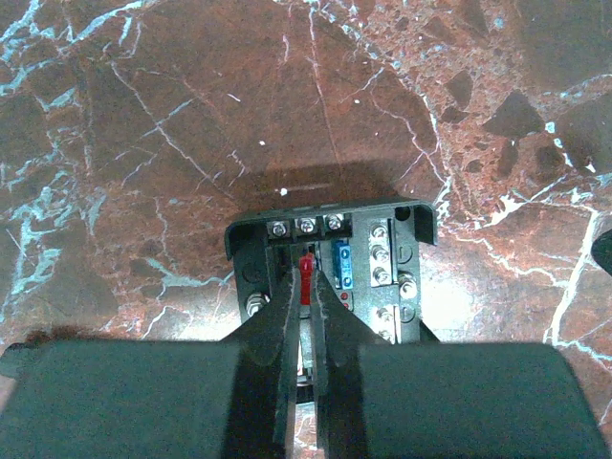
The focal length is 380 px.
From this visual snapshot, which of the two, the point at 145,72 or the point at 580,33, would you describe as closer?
the point at 145,72

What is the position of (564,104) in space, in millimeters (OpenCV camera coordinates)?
(131, -64, 189)

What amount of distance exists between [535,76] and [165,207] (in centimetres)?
19.2

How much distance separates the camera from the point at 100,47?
16.0cm

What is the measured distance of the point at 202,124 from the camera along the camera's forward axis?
0.557 feet

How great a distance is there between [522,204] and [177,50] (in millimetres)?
185

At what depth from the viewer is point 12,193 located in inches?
6.49

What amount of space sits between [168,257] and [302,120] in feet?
0.30

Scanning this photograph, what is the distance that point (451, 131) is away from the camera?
0.18 meters

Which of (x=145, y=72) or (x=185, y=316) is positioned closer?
(x=145, y=72)

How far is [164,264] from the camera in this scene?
178mm

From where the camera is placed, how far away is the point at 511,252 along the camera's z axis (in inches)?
7.82

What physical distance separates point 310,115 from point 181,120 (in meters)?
0.06

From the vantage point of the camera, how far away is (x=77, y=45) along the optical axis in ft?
0.52

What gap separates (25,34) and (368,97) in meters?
0.15

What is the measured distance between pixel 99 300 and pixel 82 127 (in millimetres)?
80

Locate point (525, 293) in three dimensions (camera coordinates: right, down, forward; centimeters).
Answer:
(12.0, 3.4, 20.4)

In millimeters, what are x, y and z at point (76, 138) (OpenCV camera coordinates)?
(-102, -41, 164)

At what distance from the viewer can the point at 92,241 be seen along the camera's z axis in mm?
172

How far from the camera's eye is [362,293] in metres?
0.16
